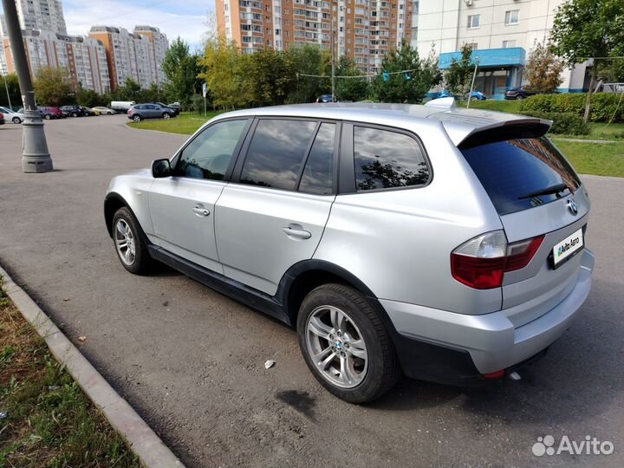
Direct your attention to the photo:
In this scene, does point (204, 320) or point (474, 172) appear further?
point (204, 320)

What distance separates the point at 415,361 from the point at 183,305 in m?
2.49

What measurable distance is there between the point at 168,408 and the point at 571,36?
27.1 metres

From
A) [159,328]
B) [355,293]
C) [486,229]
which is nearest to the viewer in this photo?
[486,229]

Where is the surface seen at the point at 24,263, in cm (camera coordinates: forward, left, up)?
(531, 332, -35)

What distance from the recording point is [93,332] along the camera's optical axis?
3766mm

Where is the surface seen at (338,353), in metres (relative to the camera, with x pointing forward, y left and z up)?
(2.84, -0.16, -0.74)

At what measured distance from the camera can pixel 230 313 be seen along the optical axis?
4.09 m

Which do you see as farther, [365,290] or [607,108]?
[607,108]

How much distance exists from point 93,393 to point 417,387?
2048mm

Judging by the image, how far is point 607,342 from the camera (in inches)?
137

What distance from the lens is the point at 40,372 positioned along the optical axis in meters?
3.08

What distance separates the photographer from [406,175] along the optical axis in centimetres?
255

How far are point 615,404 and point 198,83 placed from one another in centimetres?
5898

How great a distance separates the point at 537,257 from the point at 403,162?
0.87 meters

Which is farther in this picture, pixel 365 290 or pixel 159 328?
pixel 159 328

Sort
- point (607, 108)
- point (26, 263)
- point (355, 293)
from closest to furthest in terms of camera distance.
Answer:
1. point (355, 293)
2. point (26, 263)
3. point (607, 108)

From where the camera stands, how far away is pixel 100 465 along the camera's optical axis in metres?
2.29

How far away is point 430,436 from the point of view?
257 centimetres

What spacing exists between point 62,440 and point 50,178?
10220mm

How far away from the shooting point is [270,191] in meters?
3.17

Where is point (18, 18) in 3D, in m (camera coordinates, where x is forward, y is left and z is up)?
(10.90, 6.95, 5.11)

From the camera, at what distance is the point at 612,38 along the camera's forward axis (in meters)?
22.5
